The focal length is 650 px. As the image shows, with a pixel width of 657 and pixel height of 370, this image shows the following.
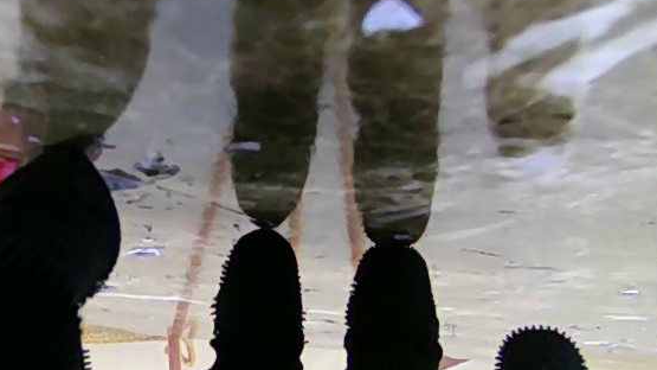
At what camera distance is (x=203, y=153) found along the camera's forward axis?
108 millimetres

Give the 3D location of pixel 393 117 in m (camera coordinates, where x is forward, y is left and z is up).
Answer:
(0.095, -0.008, 0.009)

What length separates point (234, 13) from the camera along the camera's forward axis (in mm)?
70

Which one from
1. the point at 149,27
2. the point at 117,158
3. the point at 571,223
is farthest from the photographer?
the point at 571,223

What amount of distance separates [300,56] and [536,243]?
98 mm

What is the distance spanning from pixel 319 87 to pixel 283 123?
0.012m

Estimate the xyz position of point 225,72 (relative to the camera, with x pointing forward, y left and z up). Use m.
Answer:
(0.082, 0.013, 0.014)

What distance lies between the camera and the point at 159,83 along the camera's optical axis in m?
0.085

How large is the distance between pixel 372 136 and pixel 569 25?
0.034m

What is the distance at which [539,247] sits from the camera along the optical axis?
0.161 m

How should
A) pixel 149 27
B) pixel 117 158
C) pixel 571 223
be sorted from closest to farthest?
1. pixel 149 27
2. pixel 117 158
3. pixel 571 223

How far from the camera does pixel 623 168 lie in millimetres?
111

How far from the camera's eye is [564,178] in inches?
4.59

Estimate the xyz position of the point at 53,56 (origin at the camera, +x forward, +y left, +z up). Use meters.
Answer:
(0.078, 0.035, 0.017)

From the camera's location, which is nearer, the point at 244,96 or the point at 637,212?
the point at 244,96

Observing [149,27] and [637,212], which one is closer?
[149,27]

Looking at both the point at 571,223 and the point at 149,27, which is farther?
the point at 571,223

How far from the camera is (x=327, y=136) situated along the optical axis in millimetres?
101

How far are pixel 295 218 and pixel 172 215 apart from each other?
2.8 centimetres

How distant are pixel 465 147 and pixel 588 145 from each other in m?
0.017

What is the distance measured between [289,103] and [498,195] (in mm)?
51

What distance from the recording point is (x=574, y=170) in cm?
11.3

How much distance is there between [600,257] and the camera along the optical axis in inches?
6.65
